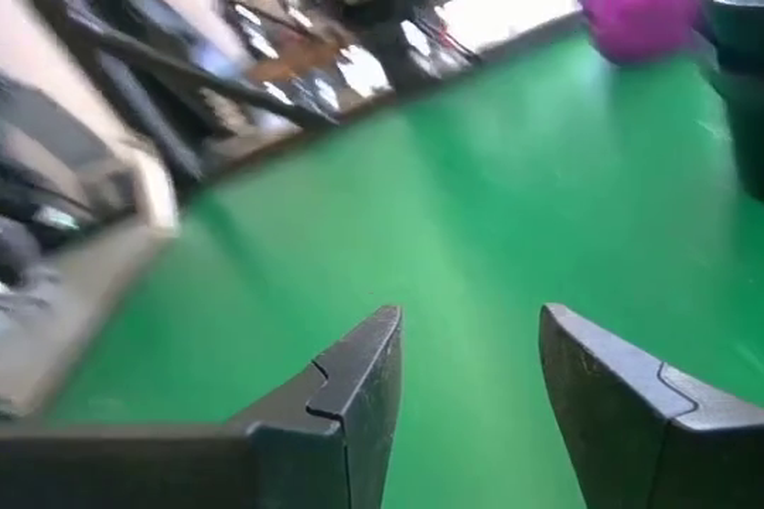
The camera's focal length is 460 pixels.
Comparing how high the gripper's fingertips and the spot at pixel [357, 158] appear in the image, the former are lower.
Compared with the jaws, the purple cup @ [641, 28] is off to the right.
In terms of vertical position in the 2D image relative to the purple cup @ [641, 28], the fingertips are further down.
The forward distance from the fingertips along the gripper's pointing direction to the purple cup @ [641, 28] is 37.5 cm.
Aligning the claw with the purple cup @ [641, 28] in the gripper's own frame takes 17.7 cm to the right and 10.1 cm up.
